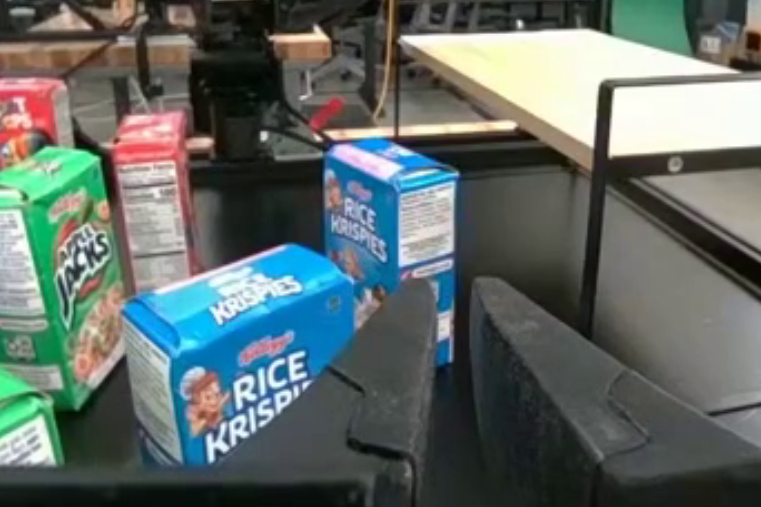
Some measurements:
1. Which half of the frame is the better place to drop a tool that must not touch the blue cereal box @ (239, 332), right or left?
right
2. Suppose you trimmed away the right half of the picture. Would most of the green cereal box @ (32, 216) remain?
yes
